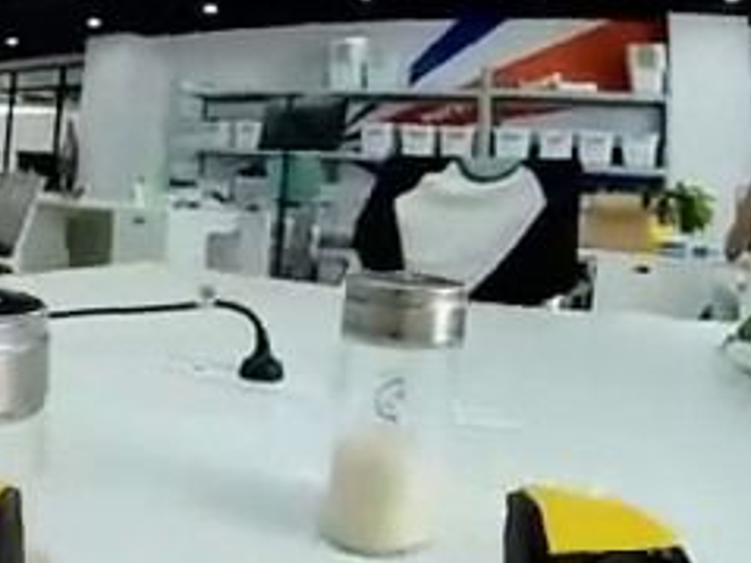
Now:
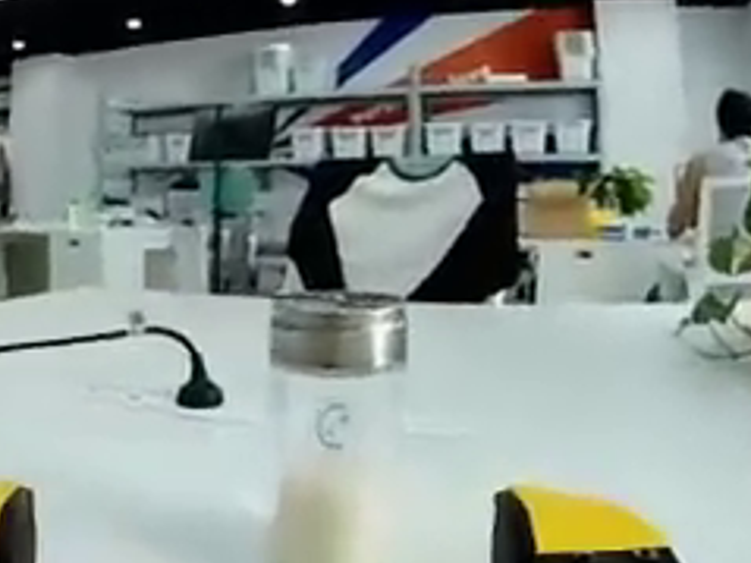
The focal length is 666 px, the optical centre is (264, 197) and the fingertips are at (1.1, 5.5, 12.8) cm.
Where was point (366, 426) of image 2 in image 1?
[421, 404]
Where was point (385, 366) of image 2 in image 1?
[446, 342]
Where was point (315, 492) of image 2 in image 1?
[369, 460]
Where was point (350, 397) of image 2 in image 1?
[409, 373]
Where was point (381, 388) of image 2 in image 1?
[439, 367]
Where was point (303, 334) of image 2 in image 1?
[372, 307]
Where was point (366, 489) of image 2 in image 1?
[415, 465]
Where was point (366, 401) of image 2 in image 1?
[423, 379]
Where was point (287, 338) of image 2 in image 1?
[357, 309]
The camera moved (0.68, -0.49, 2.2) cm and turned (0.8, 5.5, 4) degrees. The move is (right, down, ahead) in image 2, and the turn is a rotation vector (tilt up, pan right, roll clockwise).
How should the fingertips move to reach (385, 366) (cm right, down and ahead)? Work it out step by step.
Same point in image 1: (446, 342)
Lens distortion: small
Without the rotation = (446, 342) rotated by (-0.8, -5.5, -4) degrees = (389, 338)
Parallax in y = 338 − 366 = -28 px
Pixels from centre = 338 − 197 = 141 px
Depth = (focal length × move down − pixels from centre × move ahead) / parallax = (666 × (-0.49) − 141 × 2.2) / (-28) = (-326.34 − 310.2) / (-28) = -636.54 / (-28) = 22.7 cm
Right of the camera ≈ 4.3 cm
Down from the camera ≈ 6.0 cm
From the fingertips = (right, down, depth) − fingertips = (4.3, 6.0, 22.7) − (1.1, 5.5, 12.8) = (3.2, 0.5, 9.9) cm
Between the fingers? no
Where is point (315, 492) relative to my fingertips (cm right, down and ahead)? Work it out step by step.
Same point in image 1: (369, 460)
Lens distortion: too large to triangulate
Depth by eye ≈ 23.7 cm
Right of the camera ≈ 2.0 cm
Down from the camera ≈ 11.3 cm
From the fingertips = (right, down, depth) − fingertips = (2.0, 11.3, 23.7) − (1.1, 5.5, 12.8) = (0.9, 5.8, 10.9) cm
Between the fingers? no
